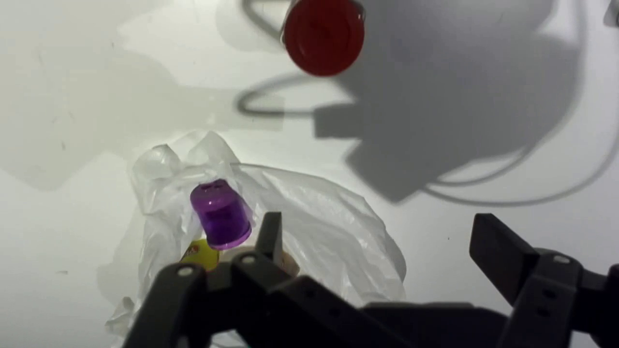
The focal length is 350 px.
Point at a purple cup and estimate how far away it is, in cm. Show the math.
Position in the image: (218, 203)
Edge pixels: (209, 183), (235, 246)
Apparent size = √((235 - 209)² + (246 - 183)²) = 68 px
Physical size ≈ 6.7 cm
Distance = focal length × physical size / apparent size = 350 × 6.7 / 68 = 34.5 cm
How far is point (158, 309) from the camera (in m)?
0.091
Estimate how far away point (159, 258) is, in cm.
33.2
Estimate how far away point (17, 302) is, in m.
0.448
